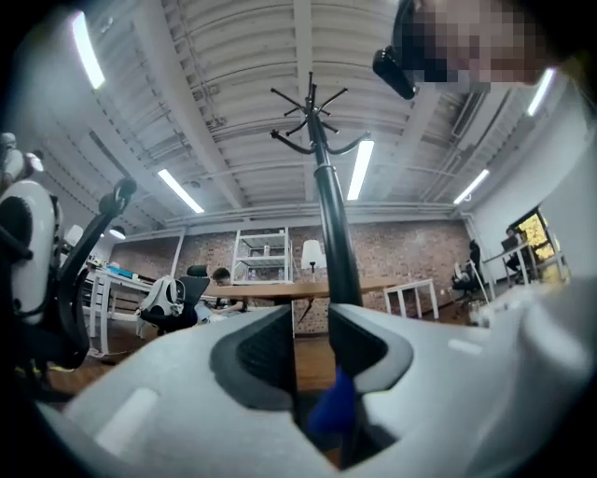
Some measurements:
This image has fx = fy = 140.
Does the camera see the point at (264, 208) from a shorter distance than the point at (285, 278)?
no

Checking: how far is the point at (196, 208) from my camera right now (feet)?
7.3 ft

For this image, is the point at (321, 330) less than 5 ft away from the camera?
no

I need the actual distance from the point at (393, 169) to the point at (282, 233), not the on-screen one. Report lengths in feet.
7.3 ft

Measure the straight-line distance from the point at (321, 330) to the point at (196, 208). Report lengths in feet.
10.3 ft

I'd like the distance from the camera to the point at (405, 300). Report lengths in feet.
7.1 ft

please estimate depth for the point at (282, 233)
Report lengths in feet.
7.6 ft

